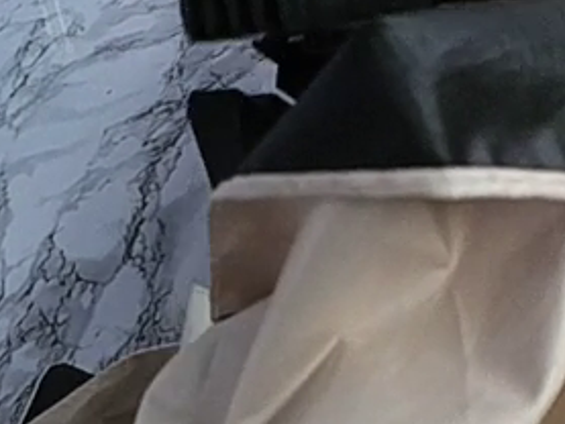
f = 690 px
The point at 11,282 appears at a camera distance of 354 mm.
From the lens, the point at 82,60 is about 516 mm away.
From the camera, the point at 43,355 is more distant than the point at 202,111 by 114 mm.
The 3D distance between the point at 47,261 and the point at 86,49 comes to 226 mm.
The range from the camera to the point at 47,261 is 365 mm.
